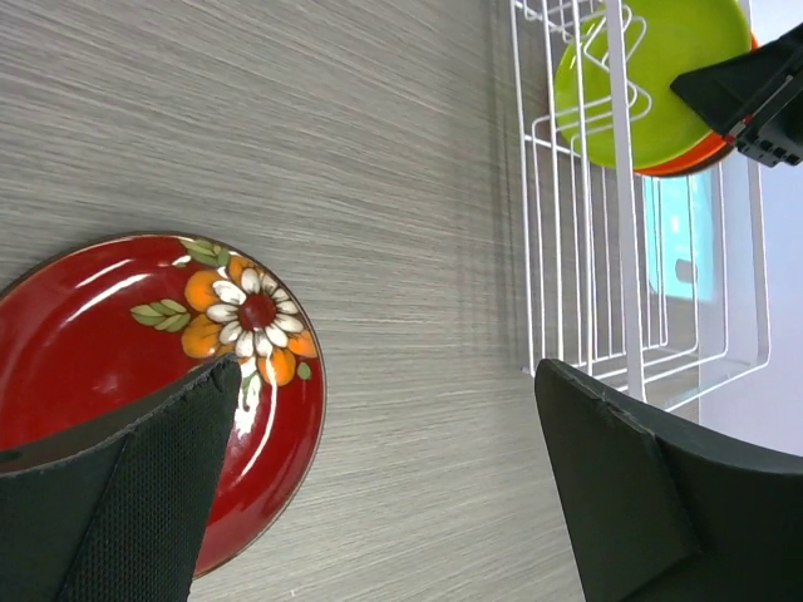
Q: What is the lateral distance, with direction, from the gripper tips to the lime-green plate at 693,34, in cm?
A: right by 23.2
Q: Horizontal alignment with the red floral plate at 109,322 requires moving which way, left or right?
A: left
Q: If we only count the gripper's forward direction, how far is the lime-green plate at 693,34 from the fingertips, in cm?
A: 32.1
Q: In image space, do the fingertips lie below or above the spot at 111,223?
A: below
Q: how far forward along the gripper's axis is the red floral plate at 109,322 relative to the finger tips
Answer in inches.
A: 1.9
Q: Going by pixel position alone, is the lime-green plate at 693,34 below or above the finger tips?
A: above
